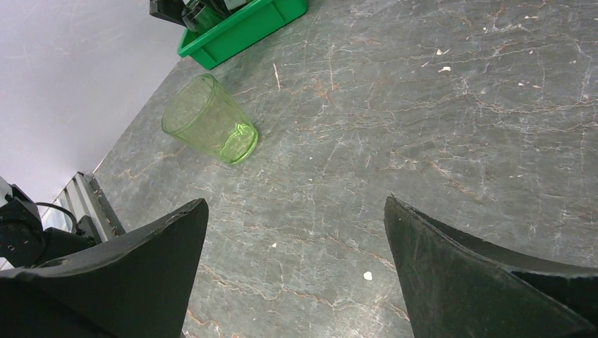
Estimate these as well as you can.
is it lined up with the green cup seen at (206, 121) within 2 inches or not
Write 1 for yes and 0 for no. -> 0
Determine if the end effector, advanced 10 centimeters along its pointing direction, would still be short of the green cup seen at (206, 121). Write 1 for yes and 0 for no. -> 1
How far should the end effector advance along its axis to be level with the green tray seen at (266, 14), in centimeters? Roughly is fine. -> 41 centimeters.
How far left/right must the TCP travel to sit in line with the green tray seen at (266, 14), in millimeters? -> Left 45 millimeters.
